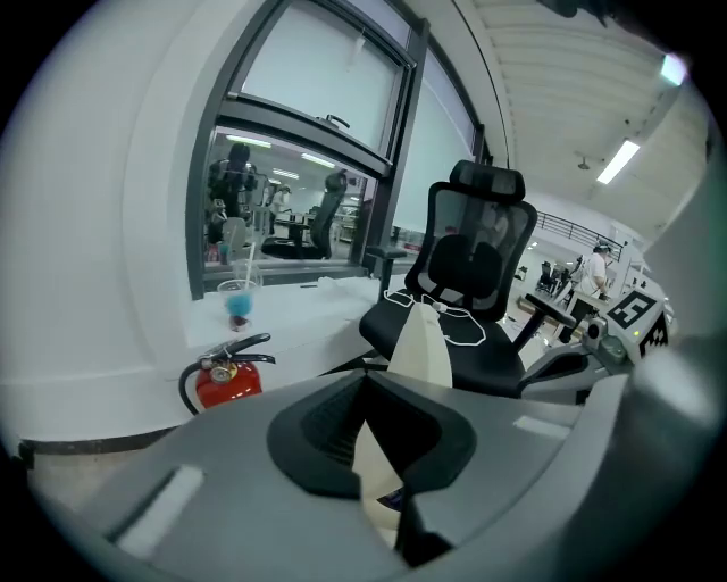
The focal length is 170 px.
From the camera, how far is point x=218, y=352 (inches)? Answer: 9.1 in
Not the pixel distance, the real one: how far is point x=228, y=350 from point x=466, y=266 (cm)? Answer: 85.1 cm
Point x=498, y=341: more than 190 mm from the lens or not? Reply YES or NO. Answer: YES
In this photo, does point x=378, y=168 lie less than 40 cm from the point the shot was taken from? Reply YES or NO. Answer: NO
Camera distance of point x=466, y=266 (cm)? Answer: 69.3 cm
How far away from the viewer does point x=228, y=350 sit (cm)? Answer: 24.0 cm
